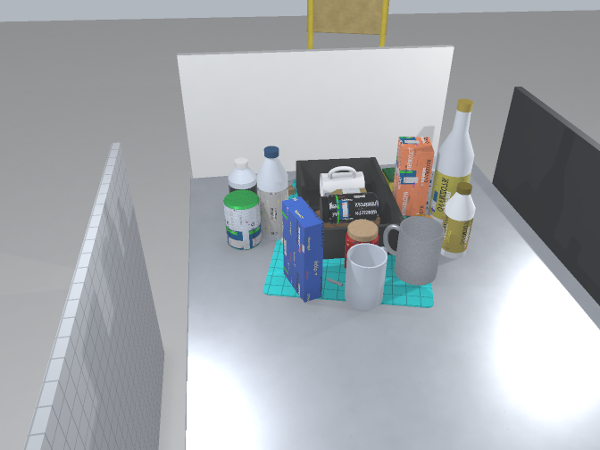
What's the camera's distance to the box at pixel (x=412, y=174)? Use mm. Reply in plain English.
Roughly 1136 mm.
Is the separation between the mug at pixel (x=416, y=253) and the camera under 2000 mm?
Yes.
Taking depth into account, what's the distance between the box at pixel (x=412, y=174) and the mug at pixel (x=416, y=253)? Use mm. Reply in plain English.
Around 204 mm, point to point.
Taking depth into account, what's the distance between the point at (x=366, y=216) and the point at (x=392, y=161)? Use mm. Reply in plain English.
Roughly 651 mm in a straight line.
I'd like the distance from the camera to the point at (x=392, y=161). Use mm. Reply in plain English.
Looks like 1758 mm.
